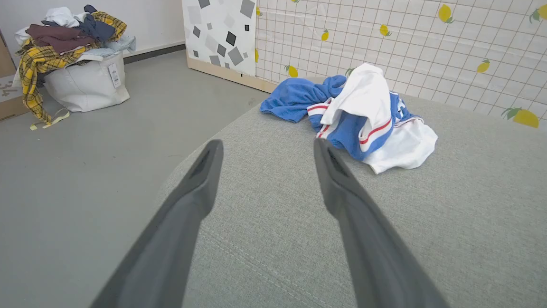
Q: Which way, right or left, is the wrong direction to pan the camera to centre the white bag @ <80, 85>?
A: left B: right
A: B
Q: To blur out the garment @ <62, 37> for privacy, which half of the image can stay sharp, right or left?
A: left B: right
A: B
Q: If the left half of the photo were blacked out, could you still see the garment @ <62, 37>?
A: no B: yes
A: A
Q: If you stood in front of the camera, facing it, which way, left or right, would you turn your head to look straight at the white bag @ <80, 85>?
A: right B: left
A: A
